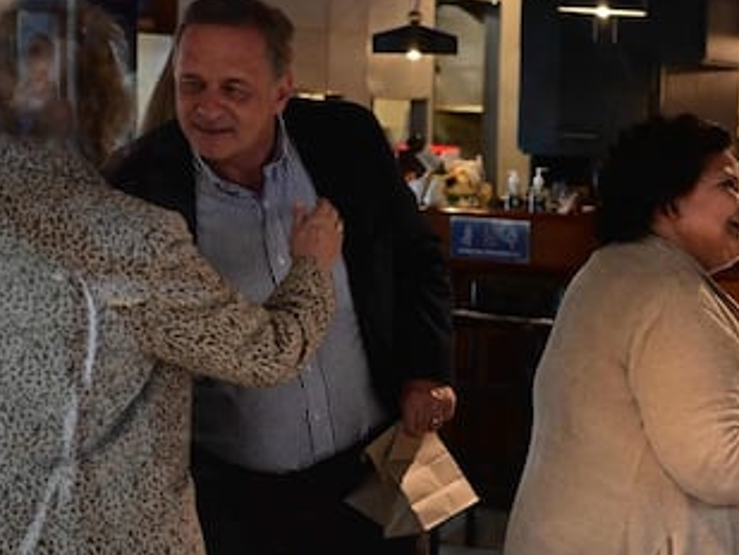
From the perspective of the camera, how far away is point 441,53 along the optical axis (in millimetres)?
9457

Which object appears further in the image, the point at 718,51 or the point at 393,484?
the point at 718,51

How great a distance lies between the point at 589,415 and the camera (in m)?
3.65

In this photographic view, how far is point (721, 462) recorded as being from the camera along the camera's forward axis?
3.51m

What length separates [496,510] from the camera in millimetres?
8871

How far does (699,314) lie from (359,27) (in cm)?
482

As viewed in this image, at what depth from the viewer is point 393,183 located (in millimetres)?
4211

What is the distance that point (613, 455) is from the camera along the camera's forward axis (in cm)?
363

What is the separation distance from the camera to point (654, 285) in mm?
3621

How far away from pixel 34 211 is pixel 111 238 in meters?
0.12

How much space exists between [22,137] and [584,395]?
1.07m

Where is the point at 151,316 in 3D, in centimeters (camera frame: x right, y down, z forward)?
(-32, 6, 312)

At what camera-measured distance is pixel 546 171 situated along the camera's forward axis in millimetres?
11002

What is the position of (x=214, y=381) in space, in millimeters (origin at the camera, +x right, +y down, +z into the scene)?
(-285, 191, 3934)

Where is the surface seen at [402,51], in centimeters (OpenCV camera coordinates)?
(14, -94, 888)

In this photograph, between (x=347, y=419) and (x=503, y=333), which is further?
(x=503, y=333)

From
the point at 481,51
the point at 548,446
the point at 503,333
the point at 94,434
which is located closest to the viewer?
the point at 94,434

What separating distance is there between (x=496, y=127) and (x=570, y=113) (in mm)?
548

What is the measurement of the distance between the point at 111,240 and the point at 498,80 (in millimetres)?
8685

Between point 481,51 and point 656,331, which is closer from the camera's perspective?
point 656,331

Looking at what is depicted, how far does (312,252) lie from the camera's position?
11.2 feet

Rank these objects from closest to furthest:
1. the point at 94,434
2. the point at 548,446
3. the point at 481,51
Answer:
the point at 94,434 → the point at 548,446 → the point at 481,51

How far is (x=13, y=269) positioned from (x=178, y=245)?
0.79 ft
